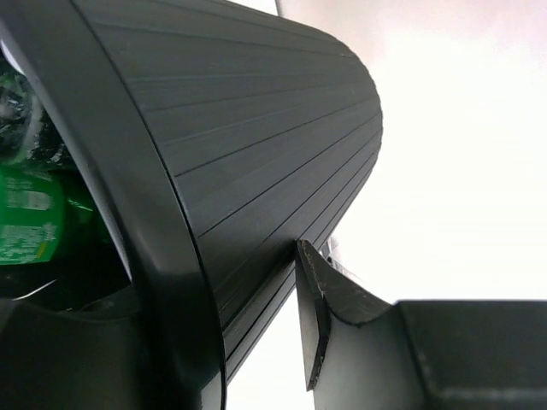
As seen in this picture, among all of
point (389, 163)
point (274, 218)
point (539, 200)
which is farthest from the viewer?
point (389, 163)

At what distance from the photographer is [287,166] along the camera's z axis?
0.13m

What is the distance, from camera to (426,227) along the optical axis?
1.736ft

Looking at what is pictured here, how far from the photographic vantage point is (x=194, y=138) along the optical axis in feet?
0.28

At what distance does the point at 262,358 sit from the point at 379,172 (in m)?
0.67

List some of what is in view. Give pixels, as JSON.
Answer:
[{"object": "green bottle", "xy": [30, 222]}]

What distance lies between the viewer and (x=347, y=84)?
0.679 ft

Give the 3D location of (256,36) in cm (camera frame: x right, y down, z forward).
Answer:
(-0.4, -6.6, 12.9)

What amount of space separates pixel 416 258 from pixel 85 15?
2.191ft

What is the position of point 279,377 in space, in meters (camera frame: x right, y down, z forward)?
(0.035, 0.465, 0.914)

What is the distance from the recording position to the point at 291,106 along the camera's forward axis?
13.7cm

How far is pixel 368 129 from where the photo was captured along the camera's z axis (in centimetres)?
23.9

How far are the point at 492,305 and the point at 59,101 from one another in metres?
0.07

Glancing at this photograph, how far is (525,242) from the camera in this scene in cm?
40.3

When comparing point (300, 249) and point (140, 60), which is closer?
point (140, 60)

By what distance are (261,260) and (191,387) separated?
42 millimetres

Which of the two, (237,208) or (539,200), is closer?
(237,208)

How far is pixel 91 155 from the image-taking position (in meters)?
0.06
